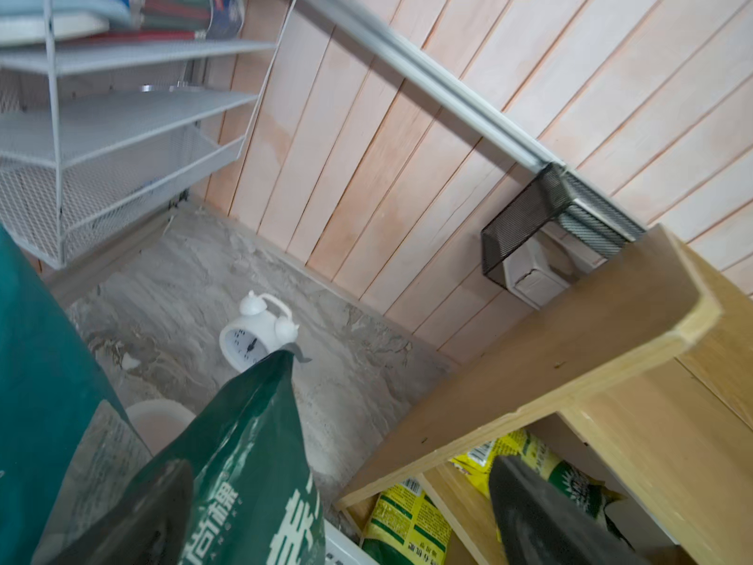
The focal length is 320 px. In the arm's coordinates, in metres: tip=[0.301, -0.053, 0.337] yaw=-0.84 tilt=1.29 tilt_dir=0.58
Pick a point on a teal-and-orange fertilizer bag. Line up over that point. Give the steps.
Teal-and-orange fertilizer bag: at (24, 454)
Spot straight below the gripper: (262, 521)
Error right in the picture ≈ -0.099 m
Error up in the picture ≈ 0.012 m
Picture right, in the arm's axes = (cos(yaw), sin(yaw)) = (cos(-0.84), sin(-0.84)) = (0.667, -0.745)
Picture up, in the arm's axes = (-sin(yaw), cos(yaw)) = (0.745, 0.667)
Move = error right × picture right + error up × picture up = -0.099 × (0.667, -0.745) + 0.012 × (0.745, 0.667) = (-0.057, 0.082) m
Target = tip + move = (0.301, -0.053) + (-0.057, 0.082) = (0.244, 0.029) m
Length of the move = √((-0.057)² + 0.082²) = 0.100 m
Lined up already (within 0.02 m)? 0.100 ≥ 0.02, so no
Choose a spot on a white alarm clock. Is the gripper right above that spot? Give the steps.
White alarm clock: at (260, 332)
Spot straight below the gripper: (262, 521)
Error right in the picture ≈ 0.006 m
Error up in the picture ≈ 0.212 m
Picture right, in the arm's axes = (cos(yaw), sin(yaw)) = (cos(-0.84), sin(-0.84)) = (0.667, -0.745)
Picture up, in the arm's axes = (-sin(yaw), cos(yaw)) = (0.745, 0.667)
Move = error right × picture right + error up × picture up = 0.006 × (0.667, -0.745) + 0.212 × (0.745, 0.667) = (0.162, 0.137) m
Target = tip + move = (0.301, -0.053) + (0.162, 0.137) = (0.463, 0.084) m
Length of the move = √(0.162² + 0.137²) = 0.212 m
Lined up (within 0.02 m)? 0.212 ≥ 0.02, so no
